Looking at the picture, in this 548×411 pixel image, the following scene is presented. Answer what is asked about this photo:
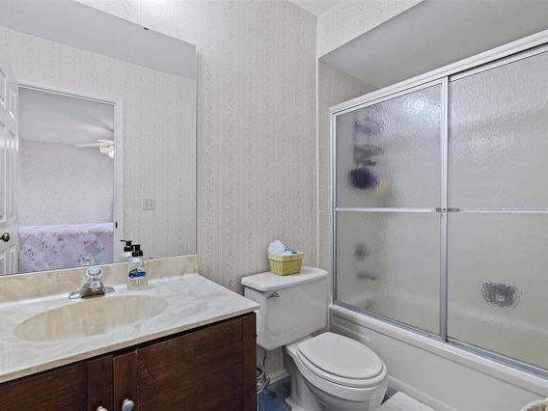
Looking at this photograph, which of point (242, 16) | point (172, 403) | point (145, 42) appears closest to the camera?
point (172, 403)

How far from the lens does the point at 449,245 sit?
63.3 inches

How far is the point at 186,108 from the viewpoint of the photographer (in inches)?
58.0

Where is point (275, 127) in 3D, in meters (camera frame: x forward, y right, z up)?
(1.88, 0.01, 0.49)

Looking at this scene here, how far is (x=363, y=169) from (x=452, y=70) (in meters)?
0.75

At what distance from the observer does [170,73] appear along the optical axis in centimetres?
143

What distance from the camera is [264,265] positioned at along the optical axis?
1.81m

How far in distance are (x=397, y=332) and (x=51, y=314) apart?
172 centimetres

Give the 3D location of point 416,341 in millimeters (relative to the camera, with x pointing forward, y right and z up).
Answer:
(1684, 802, -765)

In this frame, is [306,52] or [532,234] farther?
[306,52]

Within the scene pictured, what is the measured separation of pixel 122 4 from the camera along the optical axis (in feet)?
4.29

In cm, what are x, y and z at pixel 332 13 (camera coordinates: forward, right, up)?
(202, 40, 131)

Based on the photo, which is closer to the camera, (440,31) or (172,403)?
(172,403)

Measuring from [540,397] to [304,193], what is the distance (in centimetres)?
150

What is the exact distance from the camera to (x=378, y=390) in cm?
129

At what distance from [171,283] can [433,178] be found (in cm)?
149

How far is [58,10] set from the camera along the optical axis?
3.82 ft

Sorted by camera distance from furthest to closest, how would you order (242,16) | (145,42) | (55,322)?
(242,16) > (145,42) > (55,322)

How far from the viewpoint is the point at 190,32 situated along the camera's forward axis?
151 centimetres

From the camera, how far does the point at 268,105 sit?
1.84 metres

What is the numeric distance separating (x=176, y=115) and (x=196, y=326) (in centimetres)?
101

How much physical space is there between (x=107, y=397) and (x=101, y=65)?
1.25m
